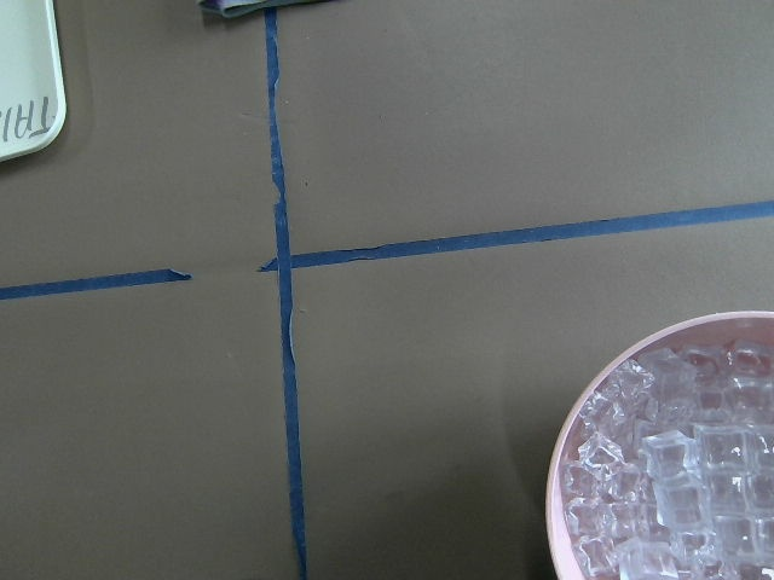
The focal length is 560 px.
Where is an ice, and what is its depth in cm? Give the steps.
Pixel: (643, 561)
Endpoints: (618, 558), (674, 558)
Apparent span = 674 - 618 = 56 px
True span ≈ 3.0 cm
Distance from the camera = focal length × true span / apparent span = 560 × 3.0 / 56 = 30.0 cm
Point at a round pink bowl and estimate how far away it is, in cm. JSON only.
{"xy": [716, 329], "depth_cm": 29.8}
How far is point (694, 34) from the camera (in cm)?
38.8
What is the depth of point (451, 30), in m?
0.41
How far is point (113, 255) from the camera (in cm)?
44.0
